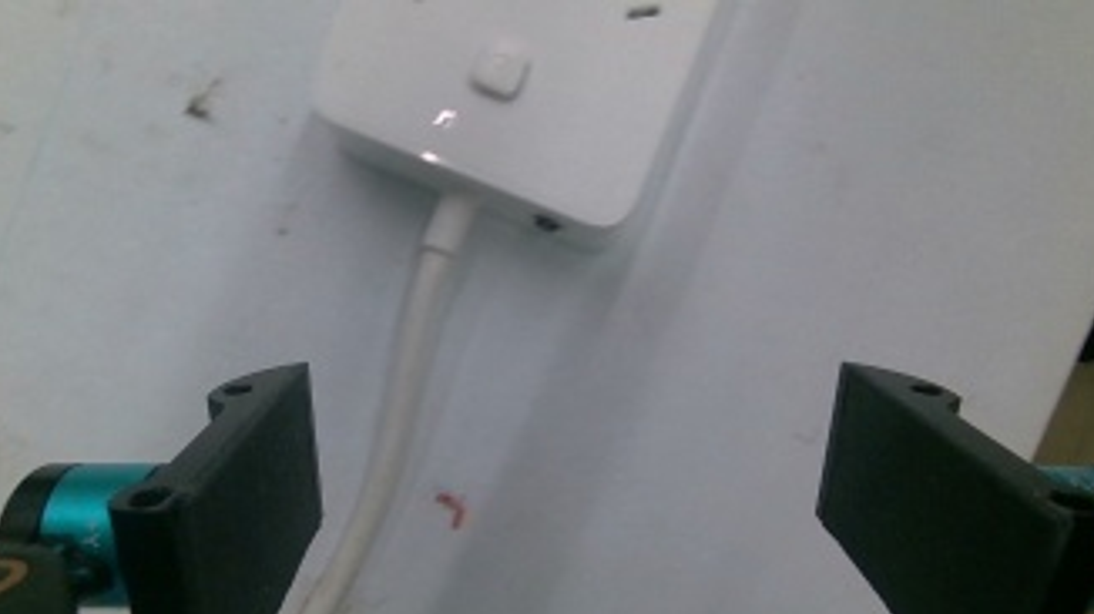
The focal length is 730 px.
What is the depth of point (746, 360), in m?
0.203
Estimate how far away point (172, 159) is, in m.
0.208
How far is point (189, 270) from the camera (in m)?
0.208
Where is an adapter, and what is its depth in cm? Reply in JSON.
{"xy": [515, 98], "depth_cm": 17.5}
